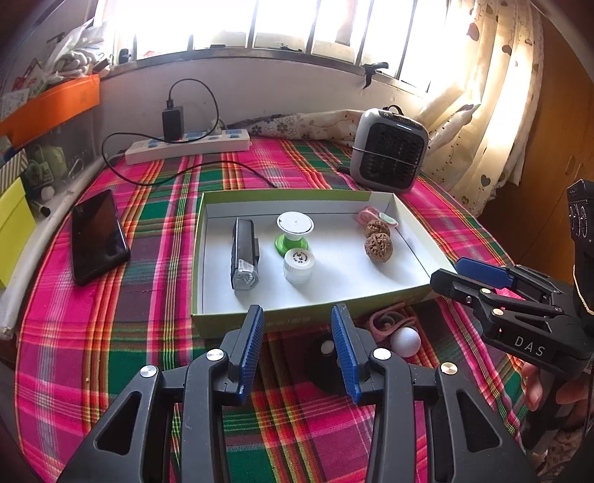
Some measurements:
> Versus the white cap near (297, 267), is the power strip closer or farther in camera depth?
farther
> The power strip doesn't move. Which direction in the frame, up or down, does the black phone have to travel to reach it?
up
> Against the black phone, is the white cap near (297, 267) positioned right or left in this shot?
right
